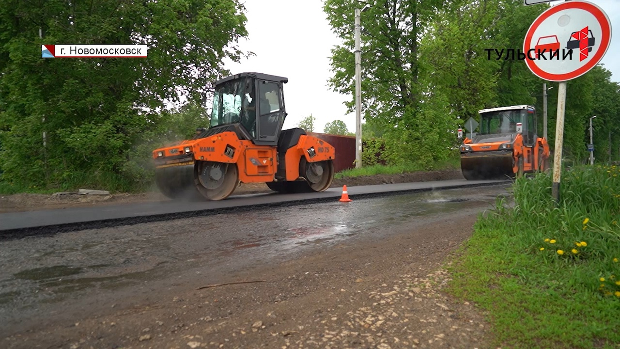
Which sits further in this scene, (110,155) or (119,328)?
(110,155)

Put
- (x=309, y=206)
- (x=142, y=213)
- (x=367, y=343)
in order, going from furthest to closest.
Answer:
(x=309, y=206), (x=142, y=213), (x=367, y=343)

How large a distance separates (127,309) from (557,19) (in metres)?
5.15

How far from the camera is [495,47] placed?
104 ft

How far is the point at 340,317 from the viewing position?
2953mm

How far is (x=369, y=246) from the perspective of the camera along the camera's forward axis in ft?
17.1

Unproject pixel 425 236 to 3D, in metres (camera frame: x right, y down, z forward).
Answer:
(1.53, 0.83, 5.67)

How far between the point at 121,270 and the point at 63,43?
9.82m

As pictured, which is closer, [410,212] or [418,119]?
[410,212]

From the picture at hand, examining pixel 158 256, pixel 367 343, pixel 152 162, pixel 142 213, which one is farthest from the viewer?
pixel 152 162

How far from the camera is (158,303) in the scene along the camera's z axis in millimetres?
3381

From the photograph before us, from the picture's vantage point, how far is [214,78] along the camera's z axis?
17031 millimetres

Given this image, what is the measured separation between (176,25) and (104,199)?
21.0 feet

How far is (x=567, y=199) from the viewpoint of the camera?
17.0 feet

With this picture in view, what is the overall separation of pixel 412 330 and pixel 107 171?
11.3 metres

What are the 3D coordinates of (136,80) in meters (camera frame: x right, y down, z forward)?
(-5.43, -2.93, 13.33)

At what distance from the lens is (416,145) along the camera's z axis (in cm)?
2069

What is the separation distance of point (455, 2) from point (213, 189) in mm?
19343

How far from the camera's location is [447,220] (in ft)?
23.0

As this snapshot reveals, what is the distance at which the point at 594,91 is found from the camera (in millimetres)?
56031

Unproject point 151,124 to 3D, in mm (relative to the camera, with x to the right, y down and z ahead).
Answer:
(-4747, -1486, 12750)

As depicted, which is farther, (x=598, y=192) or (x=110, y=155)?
(x=110, y=155)

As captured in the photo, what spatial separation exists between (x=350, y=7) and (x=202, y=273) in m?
20.9
